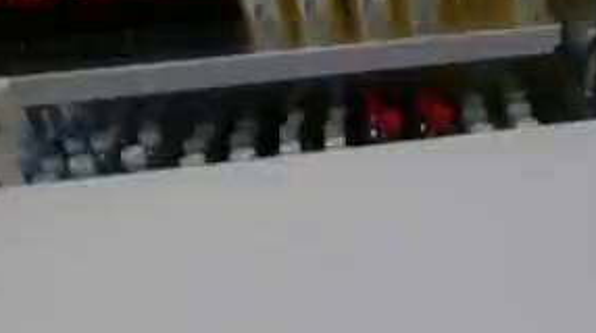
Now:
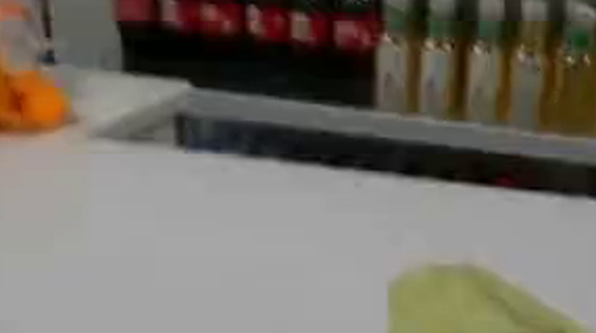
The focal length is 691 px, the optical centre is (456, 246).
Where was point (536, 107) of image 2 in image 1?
[438, 4]
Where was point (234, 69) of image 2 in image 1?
[70, 39]
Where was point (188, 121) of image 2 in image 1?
[41, 110]
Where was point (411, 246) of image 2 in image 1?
[331, 267]
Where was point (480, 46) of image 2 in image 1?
out of view
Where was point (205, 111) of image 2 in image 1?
[50, 98]
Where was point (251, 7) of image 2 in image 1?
out of view
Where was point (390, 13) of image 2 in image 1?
out of view
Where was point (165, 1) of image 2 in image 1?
out of view
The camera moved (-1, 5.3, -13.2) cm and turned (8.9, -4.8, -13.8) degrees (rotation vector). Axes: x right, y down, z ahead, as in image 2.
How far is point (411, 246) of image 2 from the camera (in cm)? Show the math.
Same point in image 1: (331, 267)
Lens distortion: small
Corrected for the turn = (331, 267) rotated by (-8.9, 4.8, 13.8) degrees = (374, 350)
Parallax in y = 350 - 246 = 104 px
Pixels from centre = 350 - 246 = 104 px
Depth = (focal length * move down - pixels from centre * move ahead) / parallax = (691 * 5.3 - 104 * (-13.2)) / 104 = (3662.3 - (-1372.8)) / 104 = 5035.1 / 104 = 48.4 cm
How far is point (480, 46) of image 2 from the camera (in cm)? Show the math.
Same point in image 1: out of view, so can't triangulate
Depth by eye ≈ 108.4 cm
